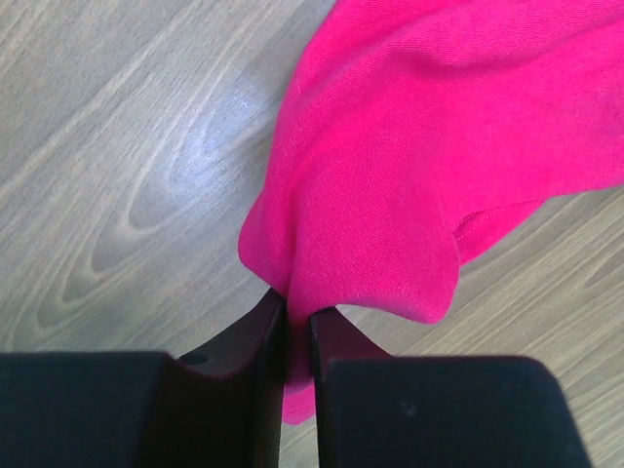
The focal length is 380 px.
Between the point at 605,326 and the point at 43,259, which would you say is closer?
the point at 43,259

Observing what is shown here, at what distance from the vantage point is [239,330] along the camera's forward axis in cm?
9.3

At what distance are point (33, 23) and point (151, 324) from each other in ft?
0.521

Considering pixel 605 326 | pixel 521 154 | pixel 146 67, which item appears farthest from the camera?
pixel 605 326

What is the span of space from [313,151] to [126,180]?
101mm

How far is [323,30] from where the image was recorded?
173 millimetres

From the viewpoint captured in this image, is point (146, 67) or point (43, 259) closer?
point (146, 67)

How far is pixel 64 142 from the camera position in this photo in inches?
7.33

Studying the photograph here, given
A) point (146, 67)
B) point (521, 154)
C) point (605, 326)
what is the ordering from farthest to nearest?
point (605, 326) → point (521, 154) → point (146, 67)

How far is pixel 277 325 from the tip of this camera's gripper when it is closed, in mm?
54

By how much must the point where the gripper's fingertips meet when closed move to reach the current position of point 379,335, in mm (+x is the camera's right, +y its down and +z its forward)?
(46, 44, 88)

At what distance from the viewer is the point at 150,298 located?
0.219m

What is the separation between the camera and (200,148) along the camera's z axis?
0.629 feet

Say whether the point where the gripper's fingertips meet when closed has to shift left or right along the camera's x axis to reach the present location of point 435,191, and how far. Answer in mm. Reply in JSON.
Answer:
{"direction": "right", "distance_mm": 64}

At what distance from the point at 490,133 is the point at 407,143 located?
0.050 metres

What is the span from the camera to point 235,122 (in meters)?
0.188

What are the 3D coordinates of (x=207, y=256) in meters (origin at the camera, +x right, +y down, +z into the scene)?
(-0.060, 0.010, 0.212)

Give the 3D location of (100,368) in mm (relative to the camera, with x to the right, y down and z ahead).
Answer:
(-19, 11, 33)

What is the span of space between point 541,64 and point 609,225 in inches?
4.14

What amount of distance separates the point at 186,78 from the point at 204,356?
150mm

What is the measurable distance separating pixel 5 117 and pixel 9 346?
133mm

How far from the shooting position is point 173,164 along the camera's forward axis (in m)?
0.193

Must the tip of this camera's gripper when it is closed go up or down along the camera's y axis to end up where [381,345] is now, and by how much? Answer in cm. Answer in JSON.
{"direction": "down", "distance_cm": 5.1}

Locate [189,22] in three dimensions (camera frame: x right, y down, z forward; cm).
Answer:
(-5.7, -9.9, 17.2)

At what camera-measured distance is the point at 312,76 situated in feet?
0.577

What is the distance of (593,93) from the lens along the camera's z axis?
0.627 ft

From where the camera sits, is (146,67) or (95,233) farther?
(95,233)
